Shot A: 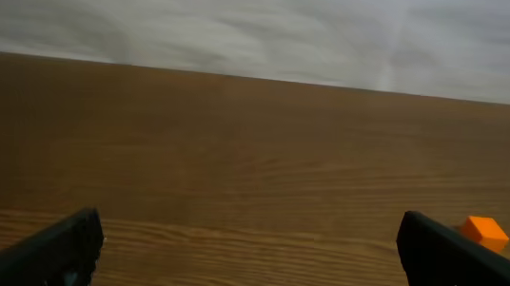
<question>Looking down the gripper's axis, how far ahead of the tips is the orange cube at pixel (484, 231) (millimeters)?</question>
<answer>162 mm more.</answer>
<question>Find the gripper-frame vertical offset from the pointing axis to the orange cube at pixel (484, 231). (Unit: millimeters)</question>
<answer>You need 162 mm down.</answer>
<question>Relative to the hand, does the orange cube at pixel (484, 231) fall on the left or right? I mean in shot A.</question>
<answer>right</answer>
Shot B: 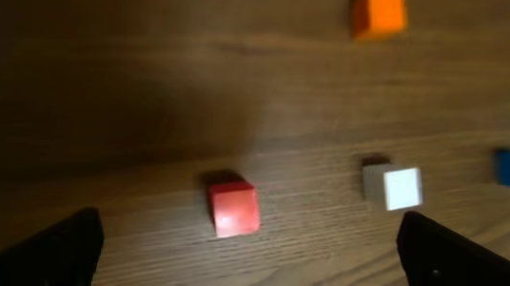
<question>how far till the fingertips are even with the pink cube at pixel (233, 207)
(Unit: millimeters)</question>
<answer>68 mm ahead.</answer>
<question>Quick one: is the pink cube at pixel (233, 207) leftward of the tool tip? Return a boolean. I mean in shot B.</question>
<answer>True</answer>
